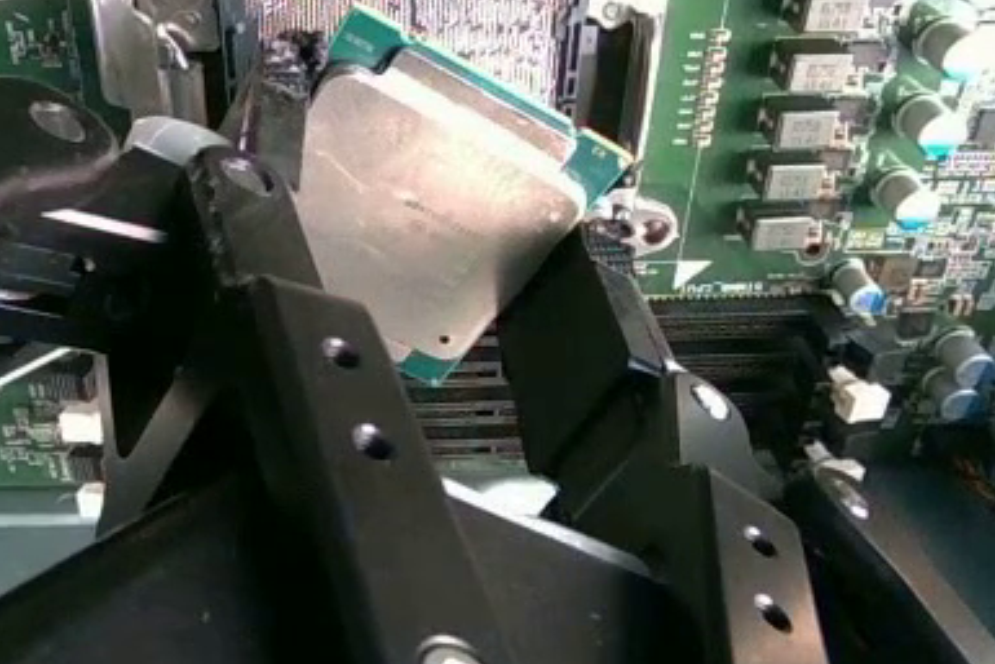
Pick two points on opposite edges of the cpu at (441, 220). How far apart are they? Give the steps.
Real size ≈ 3.9 cm
Edge pixels: (300, 142), (531, 270)
Size in pixels = sqrt((531 - 300)^2 + (270 - 142)^2) = 264 px
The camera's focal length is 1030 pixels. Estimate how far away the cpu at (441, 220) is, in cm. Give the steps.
Distance = focal length * real size / size in pixels = 1030 * 3.9 / 264 = 15.2 cm
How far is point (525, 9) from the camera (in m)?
0.164
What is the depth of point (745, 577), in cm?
8.7
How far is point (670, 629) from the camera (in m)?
0.084
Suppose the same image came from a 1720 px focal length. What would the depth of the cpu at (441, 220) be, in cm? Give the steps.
Distance = focal length * real size / size in pixels = 1720 * 3.9 / 264 = 25.4 cm
